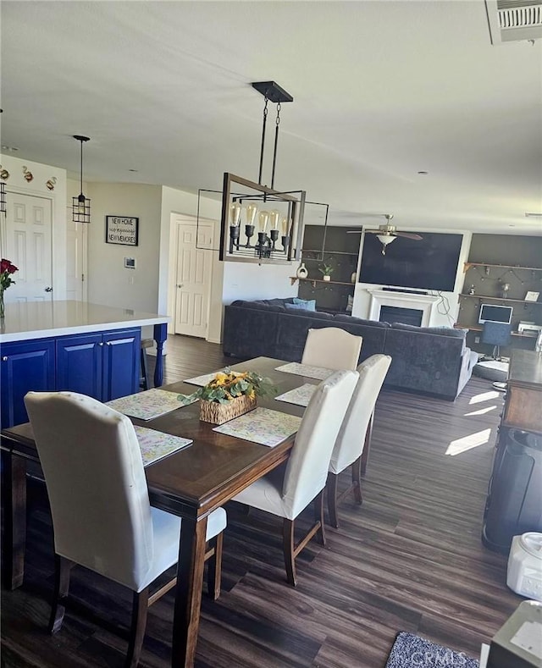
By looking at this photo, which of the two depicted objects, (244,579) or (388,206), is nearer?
(244,579)

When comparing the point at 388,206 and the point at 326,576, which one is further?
the point at 388,206

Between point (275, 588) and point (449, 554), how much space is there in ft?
3.41

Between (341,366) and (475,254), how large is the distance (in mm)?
6904

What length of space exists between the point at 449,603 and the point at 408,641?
37cm

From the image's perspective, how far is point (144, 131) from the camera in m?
3.52

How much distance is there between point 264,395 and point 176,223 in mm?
6293

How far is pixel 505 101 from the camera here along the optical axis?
2.36 meters

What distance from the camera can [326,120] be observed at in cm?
292

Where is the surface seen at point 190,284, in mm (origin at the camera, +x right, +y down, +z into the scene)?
(-1501, -927, 8125)

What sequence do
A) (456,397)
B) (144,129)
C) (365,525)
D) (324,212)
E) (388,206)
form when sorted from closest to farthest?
(365,525) → (144,129) → (456,397) → (388,206) → (324,212)

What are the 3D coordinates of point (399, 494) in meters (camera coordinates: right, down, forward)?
(0.90, 1.13, 3.07)

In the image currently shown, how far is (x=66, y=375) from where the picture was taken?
3.14m

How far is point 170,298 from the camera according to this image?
8305 mm

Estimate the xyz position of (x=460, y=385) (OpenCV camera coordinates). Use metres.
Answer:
(2.35, 0.64, 5.44)

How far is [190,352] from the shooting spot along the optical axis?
691 cm

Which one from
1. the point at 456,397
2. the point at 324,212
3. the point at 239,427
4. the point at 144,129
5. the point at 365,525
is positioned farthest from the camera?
the point at 324,212

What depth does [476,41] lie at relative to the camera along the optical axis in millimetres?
1766

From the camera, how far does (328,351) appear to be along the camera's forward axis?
349 cm

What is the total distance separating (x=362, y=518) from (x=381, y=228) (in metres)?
5.98

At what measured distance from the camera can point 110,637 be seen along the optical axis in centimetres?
177

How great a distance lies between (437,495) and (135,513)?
7.83 ft
